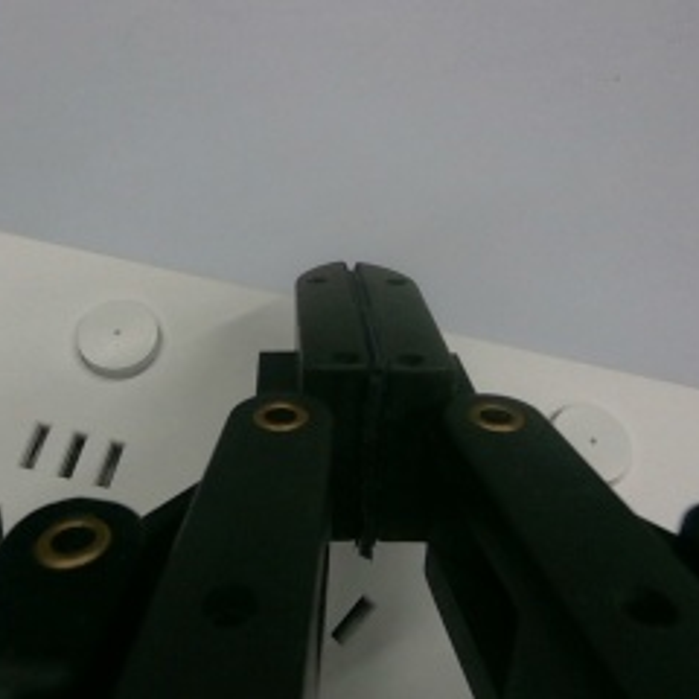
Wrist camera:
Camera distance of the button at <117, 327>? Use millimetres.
112 millimetres.
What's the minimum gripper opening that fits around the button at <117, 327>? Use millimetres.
14 millimetres.
